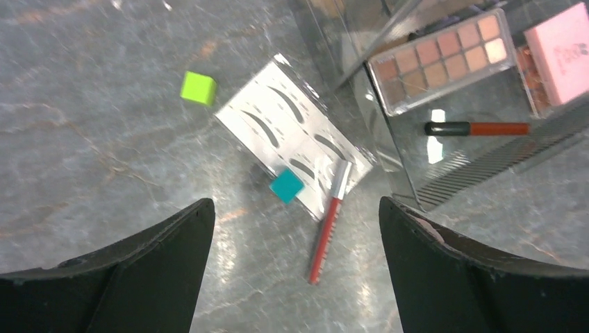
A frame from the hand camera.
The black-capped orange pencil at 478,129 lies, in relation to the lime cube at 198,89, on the right side of it in the image.
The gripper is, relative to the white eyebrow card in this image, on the right.
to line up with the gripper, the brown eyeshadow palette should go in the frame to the left.
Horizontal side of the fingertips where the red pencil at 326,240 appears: right
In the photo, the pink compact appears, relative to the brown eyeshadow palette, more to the right.
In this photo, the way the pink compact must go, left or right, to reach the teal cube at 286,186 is left.
